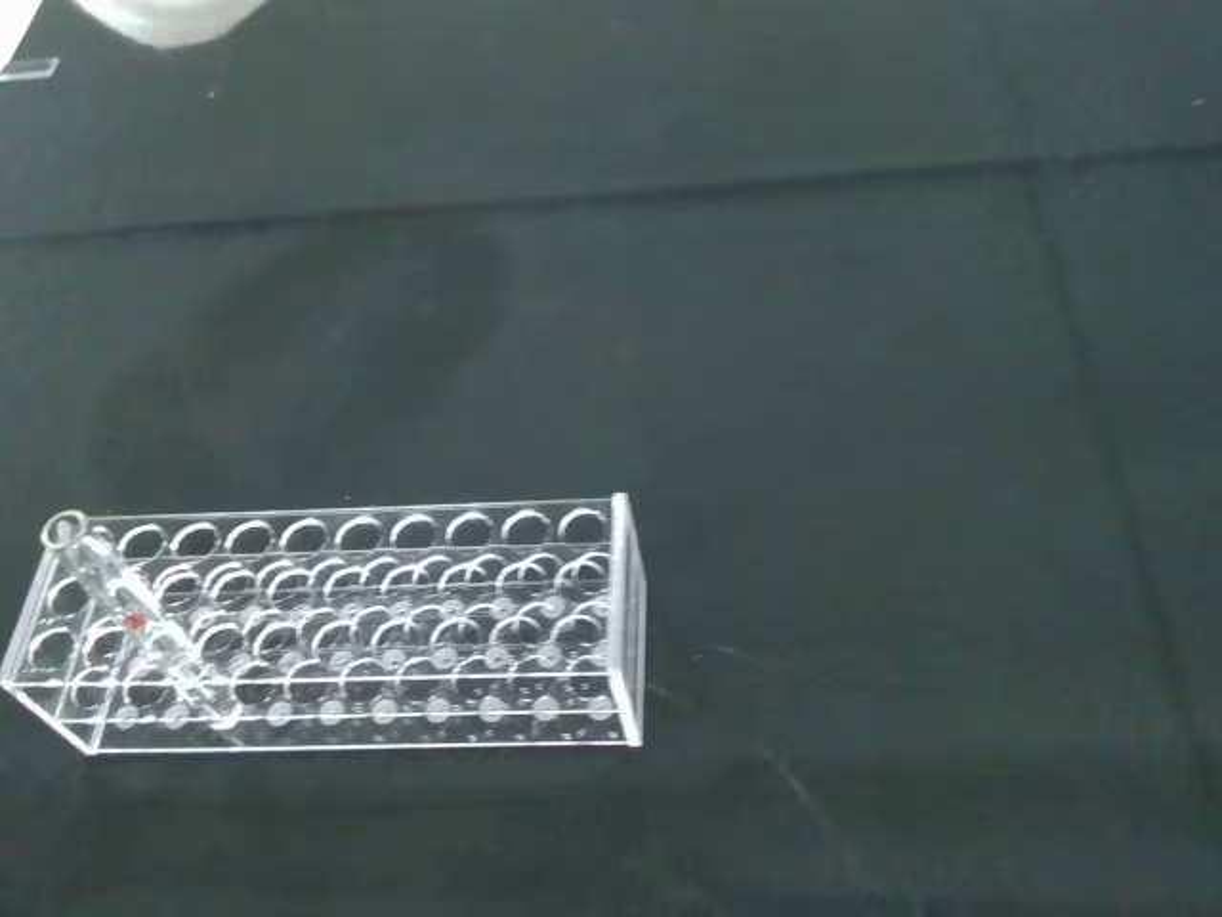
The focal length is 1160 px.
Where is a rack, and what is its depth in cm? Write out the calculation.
Pixel: (422, 640)
Edge pixels: (13, 629), (645, 619)
Size in the image = √((645 − 13)² + (629 − 619)²) = 632 px
Actual size ≈ 26.4 cm
Depth = focal length × actual size / size in the image = 1160 × 26.4 / 632 = 48.5 cm
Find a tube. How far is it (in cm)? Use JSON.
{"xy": [132, 619], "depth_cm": 45.9}
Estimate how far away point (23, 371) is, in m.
0.678
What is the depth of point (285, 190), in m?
0.747
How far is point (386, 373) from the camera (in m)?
0.644
